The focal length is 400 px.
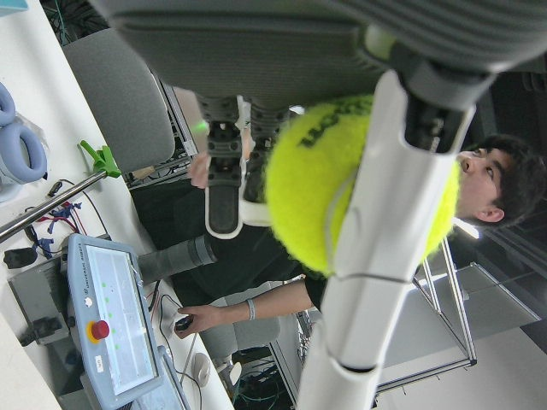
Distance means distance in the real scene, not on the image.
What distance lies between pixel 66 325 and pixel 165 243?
53.7cm

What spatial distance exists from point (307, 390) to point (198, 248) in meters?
0.901

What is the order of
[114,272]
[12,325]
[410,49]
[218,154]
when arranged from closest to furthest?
[410,49], [218,154], [12,325], [114,272]

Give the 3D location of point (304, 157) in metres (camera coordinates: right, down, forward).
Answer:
(0.007, -0.011, 0.099)

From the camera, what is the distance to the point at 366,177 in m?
0.079

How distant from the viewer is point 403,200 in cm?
7.6

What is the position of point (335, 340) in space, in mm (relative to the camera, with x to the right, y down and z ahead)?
(14, 31, 89)

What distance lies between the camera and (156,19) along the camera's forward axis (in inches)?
2.91

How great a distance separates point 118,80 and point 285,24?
116.0 centimetres

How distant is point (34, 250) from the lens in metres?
0.639

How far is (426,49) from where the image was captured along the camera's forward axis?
0.205 ft

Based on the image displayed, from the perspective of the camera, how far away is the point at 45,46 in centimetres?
90.5

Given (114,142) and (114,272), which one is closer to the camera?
(114,272)

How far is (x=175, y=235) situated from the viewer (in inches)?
43.70

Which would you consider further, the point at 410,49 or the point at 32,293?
the point at 32,293

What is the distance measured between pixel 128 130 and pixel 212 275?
486 millimetres

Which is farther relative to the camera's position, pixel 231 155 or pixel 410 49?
pixel 231 155

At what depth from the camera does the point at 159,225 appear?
1108mm

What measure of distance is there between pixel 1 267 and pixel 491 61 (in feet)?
2.219

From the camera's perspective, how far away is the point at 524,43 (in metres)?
0.060

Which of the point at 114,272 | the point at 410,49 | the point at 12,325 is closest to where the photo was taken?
the point at 410,49

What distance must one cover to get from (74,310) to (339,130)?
1.995 ft

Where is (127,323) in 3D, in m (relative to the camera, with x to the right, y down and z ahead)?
(-0.261, 0.213, 0.701)
